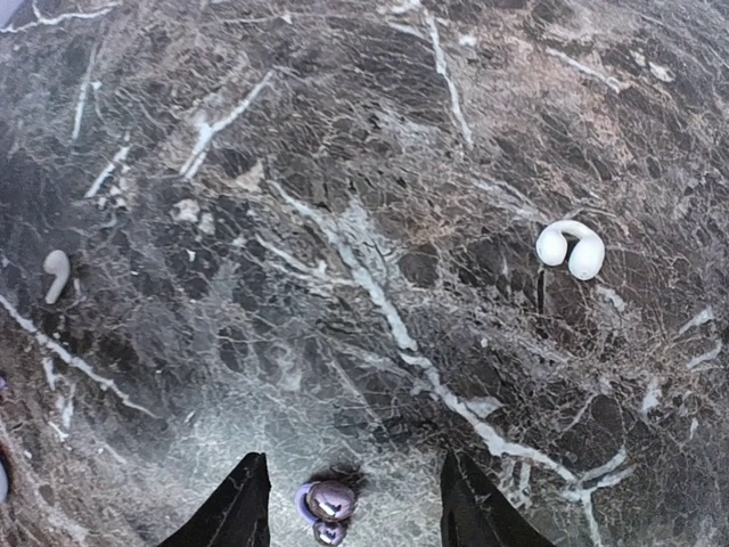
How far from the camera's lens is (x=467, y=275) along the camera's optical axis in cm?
14.6

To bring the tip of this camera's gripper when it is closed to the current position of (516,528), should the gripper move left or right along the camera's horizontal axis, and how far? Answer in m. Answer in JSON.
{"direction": "right", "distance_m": 0.030}

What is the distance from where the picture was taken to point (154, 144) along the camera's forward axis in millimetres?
185

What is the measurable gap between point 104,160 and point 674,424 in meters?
0.321

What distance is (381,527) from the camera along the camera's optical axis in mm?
135

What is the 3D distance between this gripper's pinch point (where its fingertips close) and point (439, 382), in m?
0.059

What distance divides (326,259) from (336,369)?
1.74 inches

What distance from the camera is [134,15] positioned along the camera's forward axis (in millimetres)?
216

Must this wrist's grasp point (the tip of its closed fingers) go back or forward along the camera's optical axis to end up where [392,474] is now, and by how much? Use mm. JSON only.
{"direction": "forward", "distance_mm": 44}

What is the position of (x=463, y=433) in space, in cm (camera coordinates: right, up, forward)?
(4.2, -6.0, 13.6)

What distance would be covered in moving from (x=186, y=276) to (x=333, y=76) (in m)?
0.117

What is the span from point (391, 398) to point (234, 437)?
6.9 centimetres

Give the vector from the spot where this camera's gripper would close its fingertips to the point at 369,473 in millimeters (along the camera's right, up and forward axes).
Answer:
(6, -26, 46)

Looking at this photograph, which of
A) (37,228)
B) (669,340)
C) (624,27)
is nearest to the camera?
(669,340)

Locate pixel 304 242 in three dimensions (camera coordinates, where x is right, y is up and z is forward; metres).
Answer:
(-0.020, 0.013, 0.160)

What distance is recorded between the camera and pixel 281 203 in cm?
16.5

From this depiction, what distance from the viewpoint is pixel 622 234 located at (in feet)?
0.450

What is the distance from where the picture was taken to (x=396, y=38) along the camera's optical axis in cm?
17.0

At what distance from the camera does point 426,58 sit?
0.165 m

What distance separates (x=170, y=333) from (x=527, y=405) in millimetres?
155

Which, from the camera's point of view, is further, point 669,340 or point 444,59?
point 444,59

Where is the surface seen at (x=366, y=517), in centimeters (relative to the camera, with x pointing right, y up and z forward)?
(0.5, -9.8, 13.6)

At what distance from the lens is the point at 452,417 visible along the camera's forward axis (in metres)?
0.138

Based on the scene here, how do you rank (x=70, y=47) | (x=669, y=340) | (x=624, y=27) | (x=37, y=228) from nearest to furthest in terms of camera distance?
(x=669, y=340) < (x=624, y=27) < (x=37, y=228) < (x=70, y=47)

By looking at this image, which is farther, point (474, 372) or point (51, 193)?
point (51, 193)

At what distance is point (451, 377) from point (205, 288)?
0.110m

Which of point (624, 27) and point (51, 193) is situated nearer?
point (624, 27)
